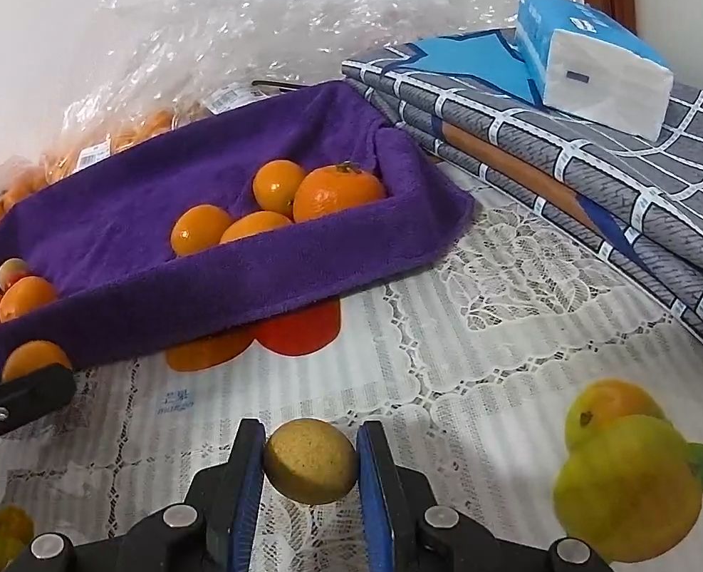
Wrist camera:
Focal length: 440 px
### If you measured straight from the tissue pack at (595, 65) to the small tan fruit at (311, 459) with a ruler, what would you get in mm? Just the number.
263

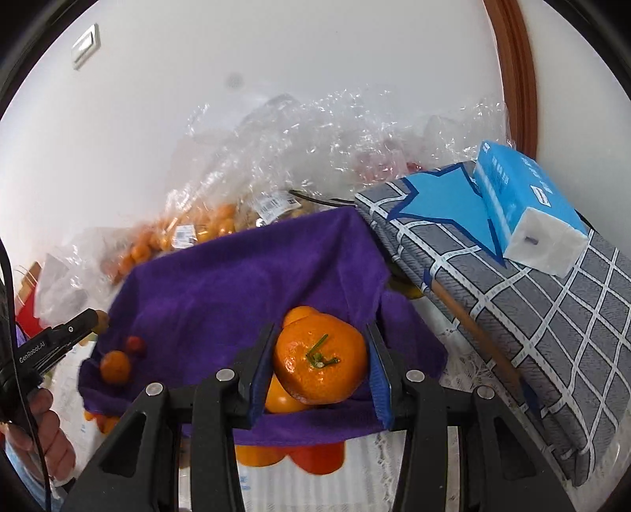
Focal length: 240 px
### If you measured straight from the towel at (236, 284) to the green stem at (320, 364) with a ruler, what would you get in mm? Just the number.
187

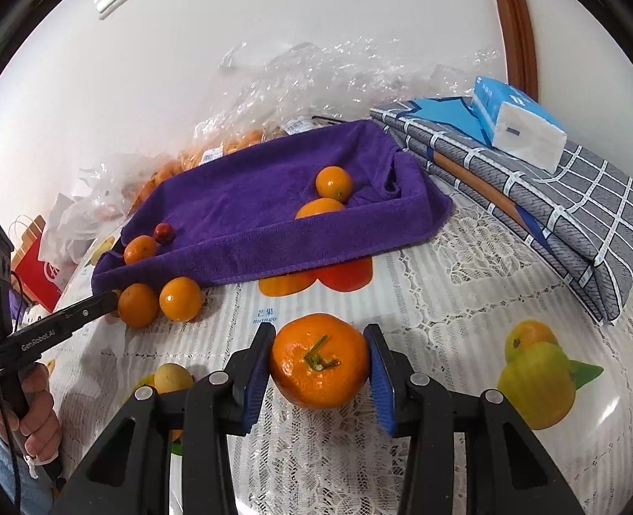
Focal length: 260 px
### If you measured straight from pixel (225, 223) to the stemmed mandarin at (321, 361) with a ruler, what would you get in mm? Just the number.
202

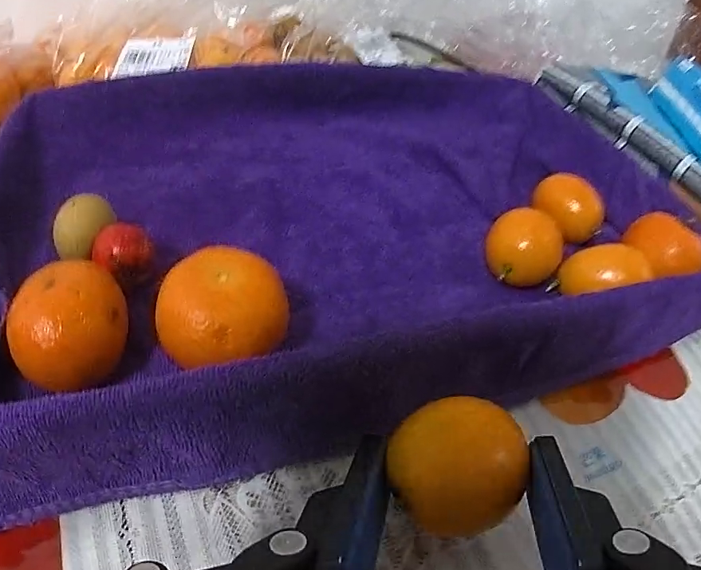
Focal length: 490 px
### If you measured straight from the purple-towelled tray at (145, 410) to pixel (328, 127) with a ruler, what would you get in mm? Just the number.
211

